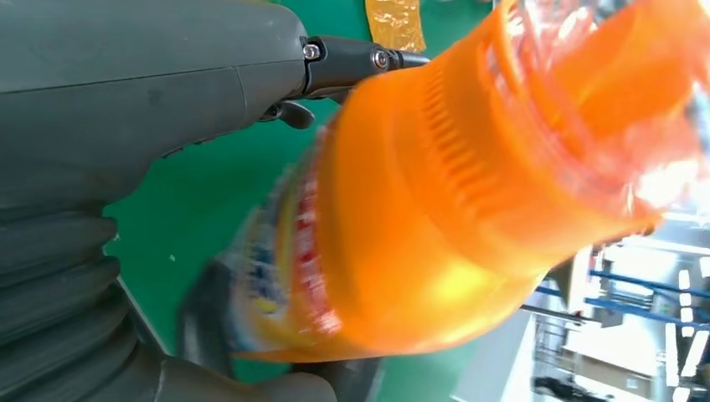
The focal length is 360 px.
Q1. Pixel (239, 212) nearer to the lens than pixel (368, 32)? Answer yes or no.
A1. Yes.

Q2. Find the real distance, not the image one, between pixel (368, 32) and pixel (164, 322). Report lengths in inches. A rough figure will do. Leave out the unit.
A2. 15

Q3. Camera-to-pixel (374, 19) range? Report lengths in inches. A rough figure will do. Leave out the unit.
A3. 17

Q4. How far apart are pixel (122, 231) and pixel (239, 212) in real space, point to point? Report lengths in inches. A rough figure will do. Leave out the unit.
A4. 4

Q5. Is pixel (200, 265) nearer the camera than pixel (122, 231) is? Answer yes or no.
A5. No.

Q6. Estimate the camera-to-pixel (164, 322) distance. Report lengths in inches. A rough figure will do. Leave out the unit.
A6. 11

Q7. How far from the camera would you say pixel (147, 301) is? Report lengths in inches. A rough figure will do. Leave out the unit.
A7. 10

